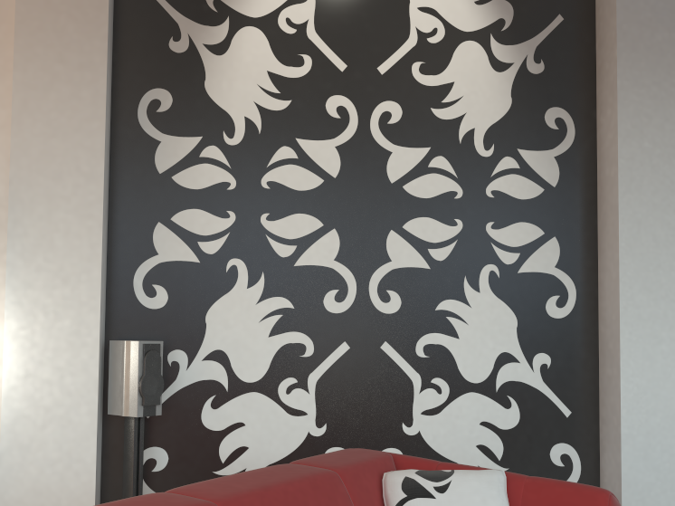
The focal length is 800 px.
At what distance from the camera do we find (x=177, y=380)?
12.0 feet

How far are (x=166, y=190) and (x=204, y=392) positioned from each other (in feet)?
3.14

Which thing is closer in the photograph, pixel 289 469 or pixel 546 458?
pixel 289 469

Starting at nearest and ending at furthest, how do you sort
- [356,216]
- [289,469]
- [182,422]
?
1. [289,469]
2. [182,422]
3. [356,216]

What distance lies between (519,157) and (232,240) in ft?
4.87

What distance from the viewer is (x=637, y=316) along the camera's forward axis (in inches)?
152

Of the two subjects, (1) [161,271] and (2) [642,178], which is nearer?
(1) [161,271]

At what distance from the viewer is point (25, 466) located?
3308 mm

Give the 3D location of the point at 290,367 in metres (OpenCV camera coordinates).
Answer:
(-0.22, 0.54, 3.75)

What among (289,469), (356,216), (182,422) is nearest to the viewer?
(289,469)

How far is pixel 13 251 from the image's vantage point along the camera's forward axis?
339 centimetres

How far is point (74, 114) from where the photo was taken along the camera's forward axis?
3.50 meters

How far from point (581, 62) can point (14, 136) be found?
276cm

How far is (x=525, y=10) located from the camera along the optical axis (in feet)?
13.6

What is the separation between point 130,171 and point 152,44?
0.61 meters

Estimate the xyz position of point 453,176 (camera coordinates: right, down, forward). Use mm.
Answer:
(568, -375, 3989)

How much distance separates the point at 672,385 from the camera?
12.7 ft

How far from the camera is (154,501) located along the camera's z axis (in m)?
1.89

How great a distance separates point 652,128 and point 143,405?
2728mm

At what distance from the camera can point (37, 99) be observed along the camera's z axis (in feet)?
11.4

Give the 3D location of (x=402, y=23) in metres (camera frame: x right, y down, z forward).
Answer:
(0.32, -1.12, 4.02)

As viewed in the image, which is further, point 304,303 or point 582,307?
point 582,307

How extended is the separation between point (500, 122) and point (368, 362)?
4.47 ft
